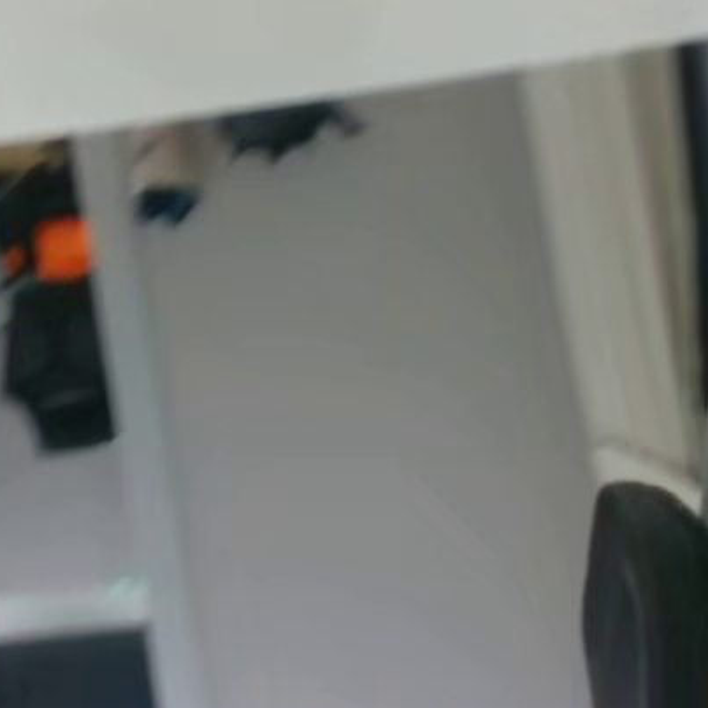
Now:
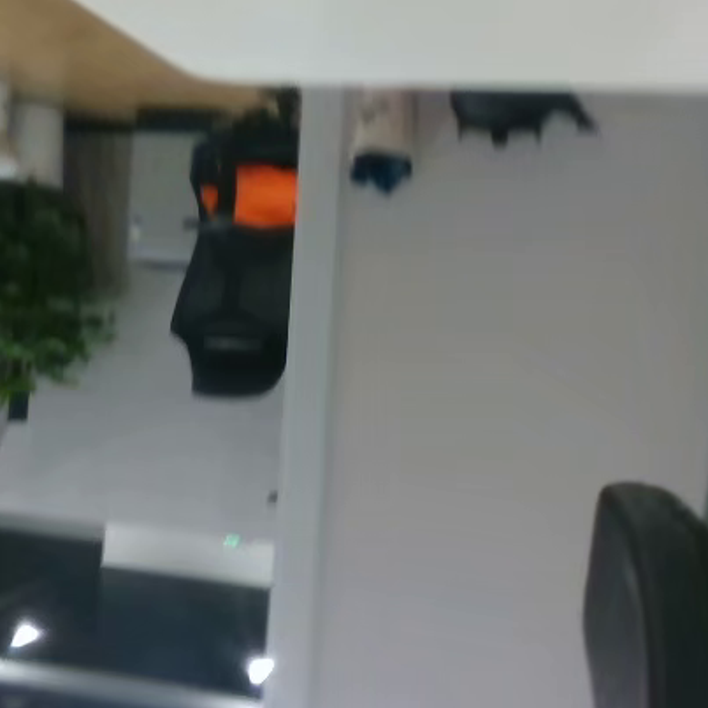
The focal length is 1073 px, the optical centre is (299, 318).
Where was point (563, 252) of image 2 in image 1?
[361, 247]
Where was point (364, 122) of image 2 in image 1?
[139, 160]
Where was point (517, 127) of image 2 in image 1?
[293, 141]
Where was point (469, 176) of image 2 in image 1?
[257, 190]
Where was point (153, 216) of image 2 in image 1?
out of view
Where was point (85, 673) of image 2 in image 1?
out of view
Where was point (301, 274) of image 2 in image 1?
[110, 319]
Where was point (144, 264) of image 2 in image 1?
out of view
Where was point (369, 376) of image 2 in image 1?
[200, 407]
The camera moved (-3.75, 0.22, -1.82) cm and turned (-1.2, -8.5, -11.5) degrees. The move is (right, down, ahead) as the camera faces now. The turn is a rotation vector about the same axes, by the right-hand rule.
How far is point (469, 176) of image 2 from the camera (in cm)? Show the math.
Same point in image 1: (257, 190)
Lens distortion: small
With the camera's turn undone = (257, 190) rotated by (1.2, 8.5, 11.5) degrees = (445, 176)
Disparity in x = 445 − 469 = -24 px
Pixels from centre = 445 − 299 = 146 px
Depth = (focal length × move right − pixels from centre × move ahead) / disparity = (1073 × (-3.75) − 146 × (-1.82)) / (-24) = (-4023.75 − (-265.72)) / (-24) = -3758.03 / (-24) = 156.6 cm
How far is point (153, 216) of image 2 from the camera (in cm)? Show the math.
Same point in image 1: out of view, so can't triangulate
Depth ≈ 523.9 cm
